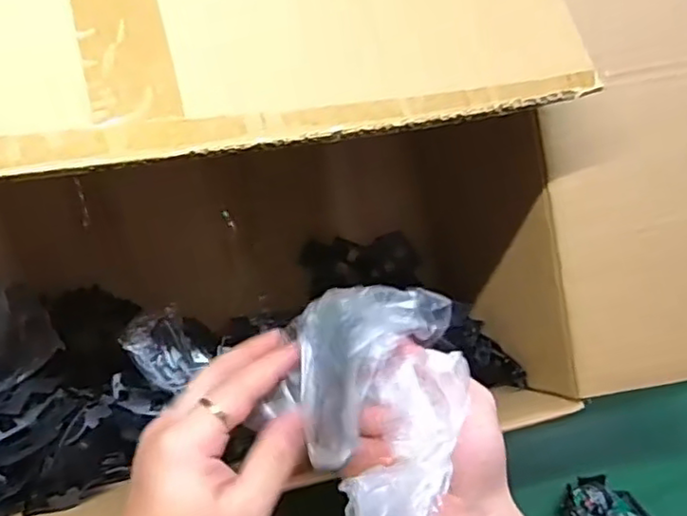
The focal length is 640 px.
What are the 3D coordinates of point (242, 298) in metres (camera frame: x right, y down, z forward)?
(-0.096, 0.042, 0.608)

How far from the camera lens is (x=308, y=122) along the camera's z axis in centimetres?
35.0

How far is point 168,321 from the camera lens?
49.8 centimetres

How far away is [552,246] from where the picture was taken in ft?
1.479

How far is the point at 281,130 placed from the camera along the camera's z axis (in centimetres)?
34.6

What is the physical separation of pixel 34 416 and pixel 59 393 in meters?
0.023

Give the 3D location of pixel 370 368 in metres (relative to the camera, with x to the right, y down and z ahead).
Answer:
(0.013, 0.057, 0.322)

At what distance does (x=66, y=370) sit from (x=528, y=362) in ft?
1.165

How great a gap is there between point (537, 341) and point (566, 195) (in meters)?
0.113

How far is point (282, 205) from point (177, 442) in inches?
13.46

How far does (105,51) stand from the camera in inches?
13.60

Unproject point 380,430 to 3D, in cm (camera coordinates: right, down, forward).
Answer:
(1.9, 9.1, 32.5)

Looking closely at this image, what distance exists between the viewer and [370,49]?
469 mm

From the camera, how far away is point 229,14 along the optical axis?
468 millimetres

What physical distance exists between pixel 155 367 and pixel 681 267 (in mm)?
383

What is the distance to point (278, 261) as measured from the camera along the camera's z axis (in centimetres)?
61.7

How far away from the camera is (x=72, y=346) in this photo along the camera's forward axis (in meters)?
0.480

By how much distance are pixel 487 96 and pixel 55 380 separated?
35.6cm
